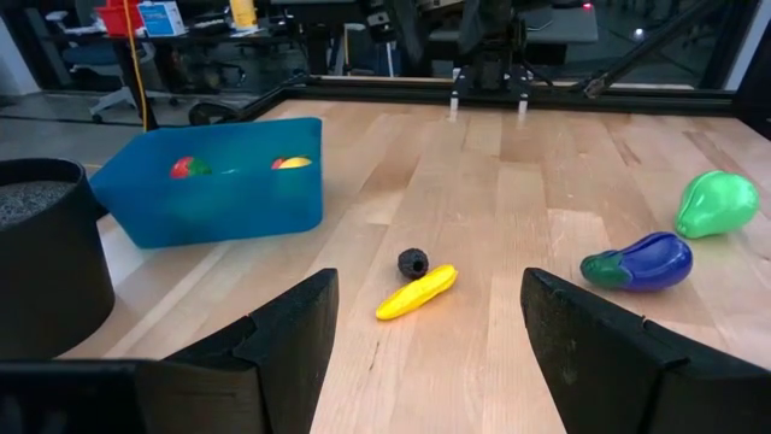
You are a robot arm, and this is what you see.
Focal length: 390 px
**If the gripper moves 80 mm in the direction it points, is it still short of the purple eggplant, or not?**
yes

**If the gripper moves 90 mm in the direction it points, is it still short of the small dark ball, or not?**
yes

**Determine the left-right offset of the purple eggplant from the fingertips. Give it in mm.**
right 157

